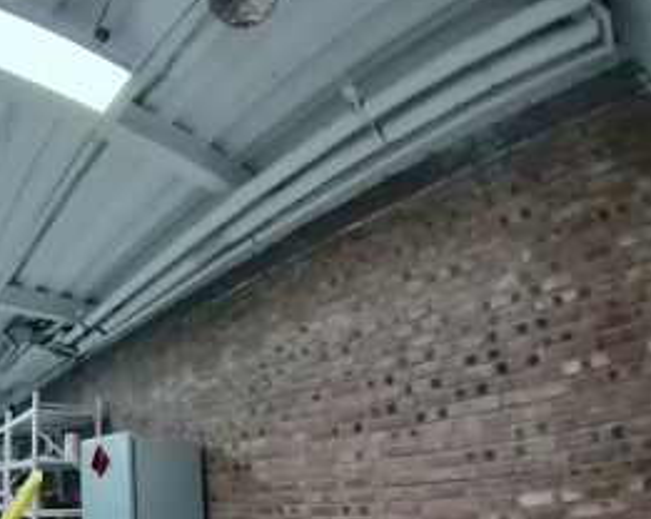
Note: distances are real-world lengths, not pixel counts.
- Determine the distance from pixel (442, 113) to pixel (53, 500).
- approx. 139.1 inches
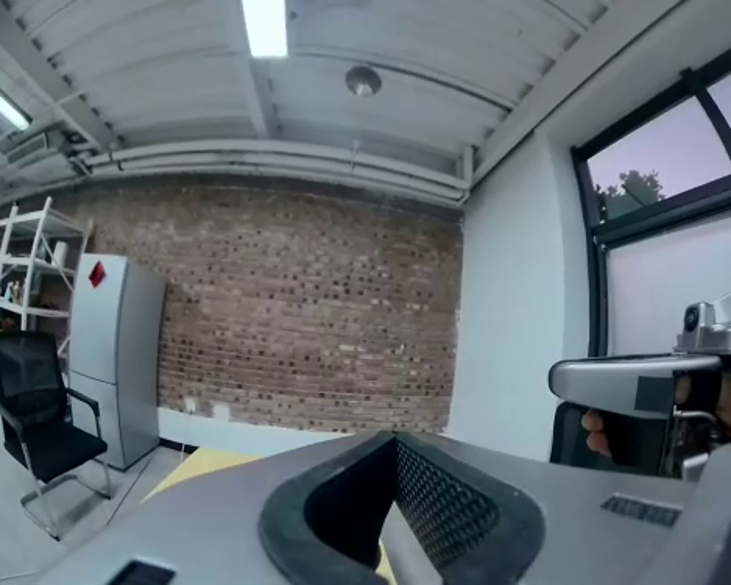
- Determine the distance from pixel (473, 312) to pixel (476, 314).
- approx. 2.2 inches
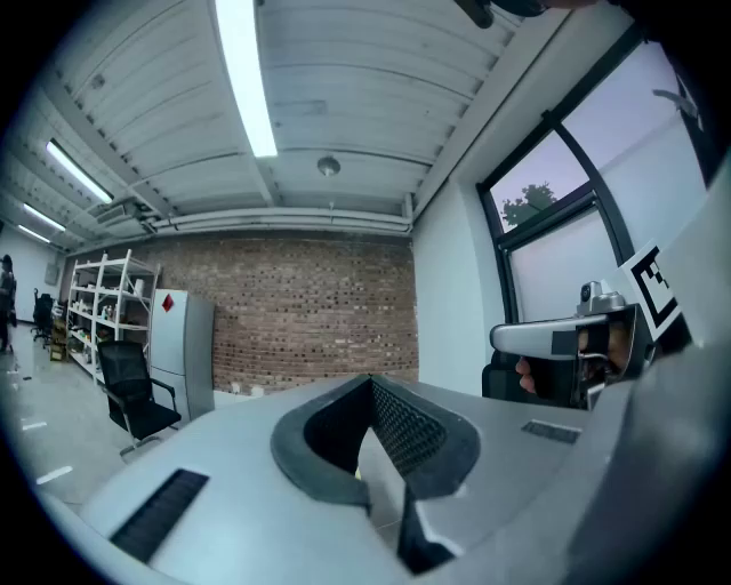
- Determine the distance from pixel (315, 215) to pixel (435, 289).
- approx. 62.8 inches
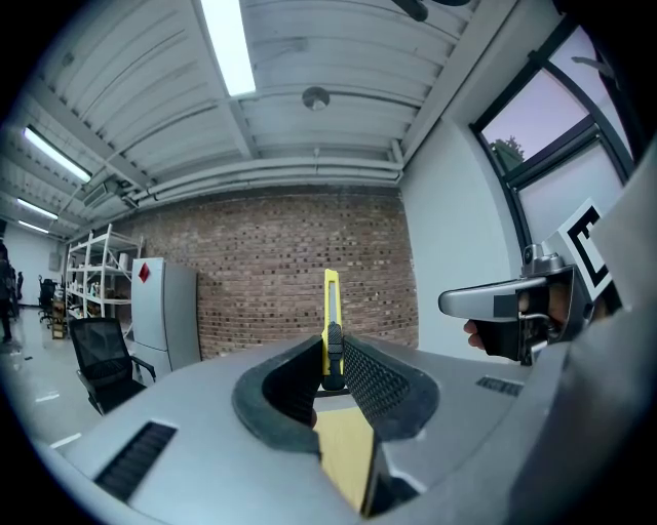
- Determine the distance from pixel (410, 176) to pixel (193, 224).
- approx. 110.0 inches
